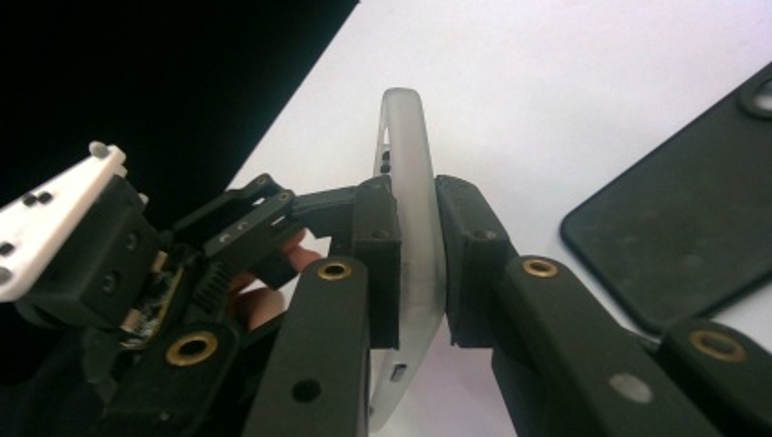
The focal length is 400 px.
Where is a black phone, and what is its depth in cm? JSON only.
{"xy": [692, 237], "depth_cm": 17.9}
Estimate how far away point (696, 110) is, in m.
0.208
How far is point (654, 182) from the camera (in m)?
0.199
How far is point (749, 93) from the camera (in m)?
0.188
